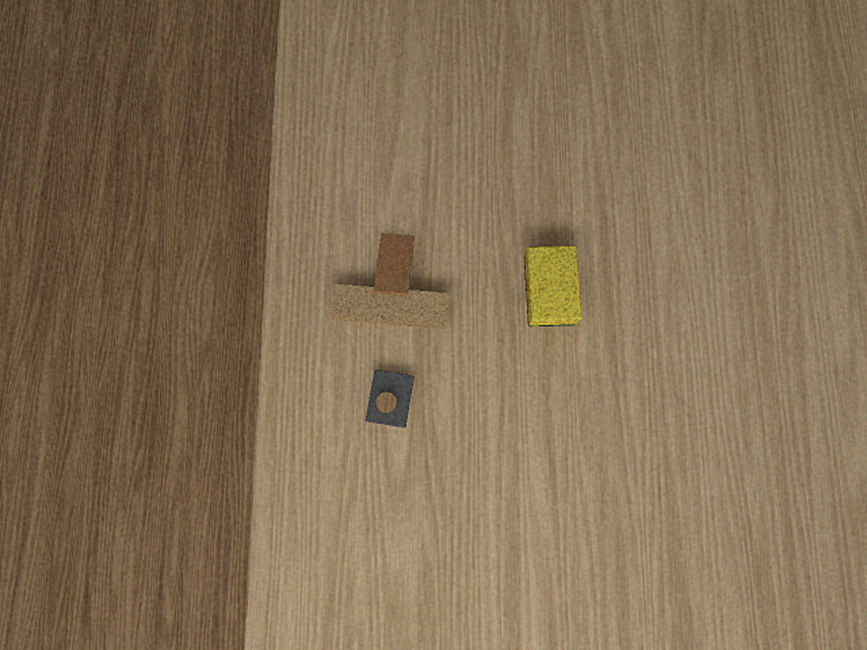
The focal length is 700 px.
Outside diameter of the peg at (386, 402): 0.9 inches
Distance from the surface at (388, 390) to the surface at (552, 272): 9.4 inches
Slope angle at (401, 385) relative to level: 0 degrees
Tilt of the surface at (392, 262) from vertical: 73 degrees
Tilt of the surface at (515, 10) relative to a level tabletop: 0 degrees
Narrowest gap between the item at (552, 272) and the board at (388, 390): 6.0 inches
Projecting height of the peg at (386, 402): 0.3 inches
